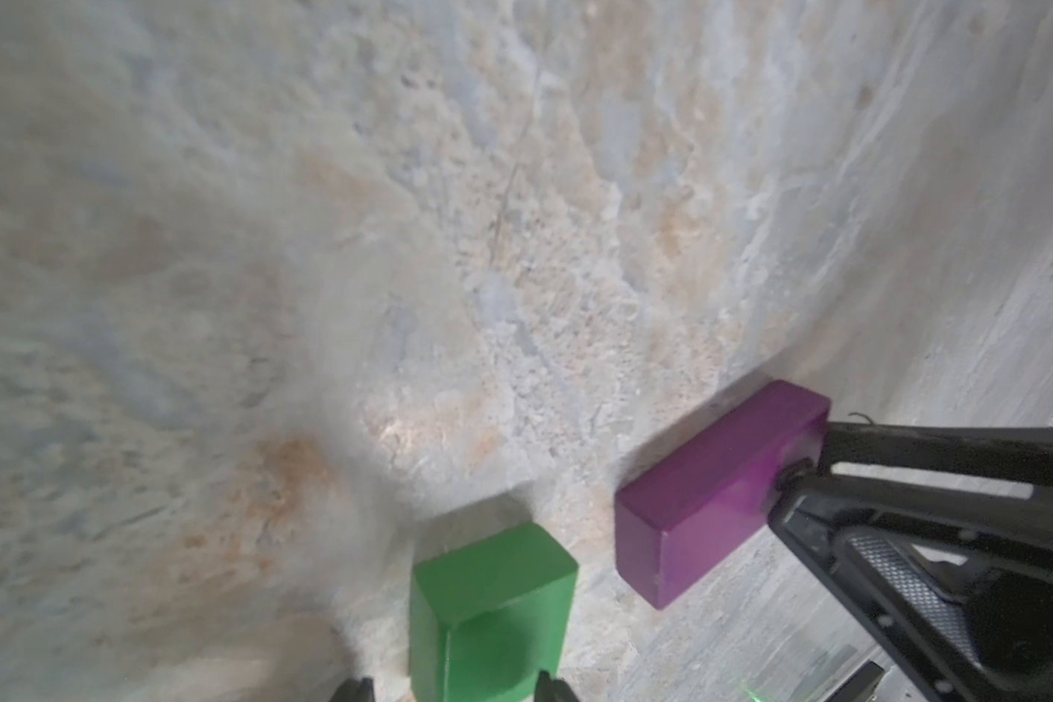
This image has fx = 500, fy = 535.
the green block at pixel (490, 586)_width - 1.3 inches
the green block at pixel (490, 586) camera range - 3.4 inches
